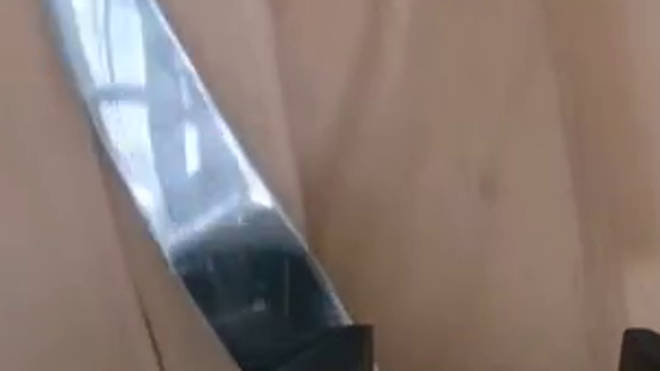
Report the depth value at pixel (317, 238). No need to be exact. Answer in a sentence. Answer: In camera coordinates, pixel (317, 238) has a depth of 12 cm.
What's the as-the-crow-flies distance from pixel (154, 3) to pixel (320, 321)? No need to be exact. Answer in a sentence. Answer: The estimated distance from pixel (320, 321) to pixel (154, 3) is 6 cm.
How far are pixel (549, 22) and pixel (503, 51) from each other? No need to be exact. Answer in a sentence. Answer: The distance separating pixel (549, 22) and pixel (503, 51) is roughly 1 cm.
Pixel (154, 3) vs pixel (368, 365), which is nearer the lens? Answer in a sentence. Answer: Out of pixel (154, 3) and pixel (368, 365), closest to the camera is pixel (368, 365).
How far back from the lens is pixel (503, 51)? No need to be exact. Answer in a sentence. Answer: The range from the camera to pixel (503, 51) is 12 cm.
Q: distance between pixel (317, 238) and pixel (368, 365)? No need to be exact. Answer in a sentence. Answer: Going straight from pixel (317, 238) to pixel (368, 365) covers 3 cm.
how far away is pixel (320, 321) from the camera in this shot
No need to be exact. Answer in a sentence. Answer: Pixel (320, 321) sits 12 cm from the camera.
